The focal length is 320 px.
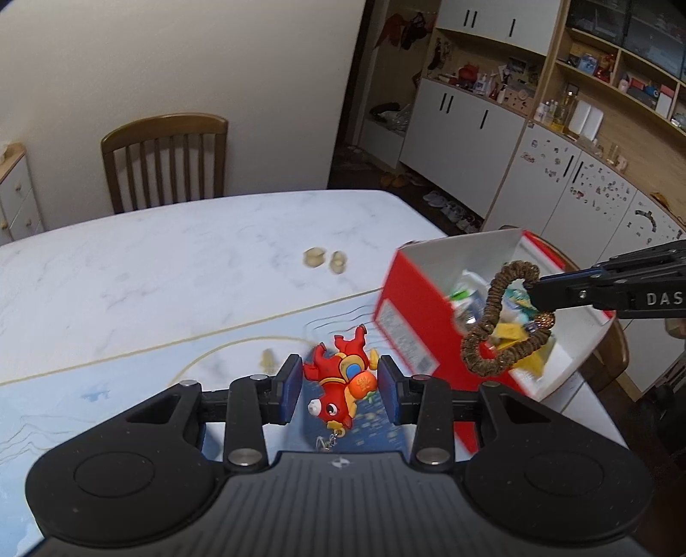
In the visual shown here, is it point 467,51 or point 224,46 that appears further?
point 467,51

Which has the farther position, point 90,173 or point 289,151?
point 289,151

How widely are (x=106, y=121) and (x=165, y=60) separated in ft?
0.949

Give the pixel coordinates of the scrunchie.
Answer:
(506, 317)

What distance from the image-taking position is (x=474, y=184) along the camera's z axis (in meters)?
2.087

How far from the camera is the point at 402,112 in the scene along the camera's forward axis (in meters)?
2.597

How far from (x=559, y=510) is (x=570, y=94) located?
2.457m

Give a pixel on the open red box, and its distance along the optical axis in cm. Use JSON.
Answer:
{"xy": [412, 309], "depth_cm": 32.9}

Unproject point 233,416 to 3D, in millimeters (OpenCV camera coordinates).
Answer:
(-28, 34, 77)

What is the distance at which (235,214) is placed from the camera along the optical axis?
0.521 meters

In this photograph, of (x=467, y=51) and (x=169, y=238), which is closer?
(x=169, y=238)

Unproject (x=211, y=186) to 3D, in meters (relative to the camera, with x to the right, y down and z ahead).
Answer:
(-0.486, -0.375, 1.110)

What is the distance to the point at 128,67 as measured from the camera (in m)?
0.697

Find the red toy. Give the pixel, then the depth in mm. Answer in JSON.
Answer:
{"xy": [341, 379], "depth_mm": 149}

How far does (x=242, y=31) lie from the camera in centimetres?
82.2

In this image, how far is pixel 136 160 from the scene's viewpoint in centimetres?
89.3

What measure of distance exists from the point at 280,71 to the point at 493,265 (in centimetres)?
105.1

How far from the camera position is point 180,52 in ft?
2.511

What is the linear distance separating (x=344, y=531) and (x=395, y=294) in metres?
0.314

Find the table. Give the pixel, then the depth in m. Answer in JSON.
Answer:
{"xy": [172, 266], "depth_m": 0.402}

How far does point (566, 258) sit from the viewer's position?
0.604 metres
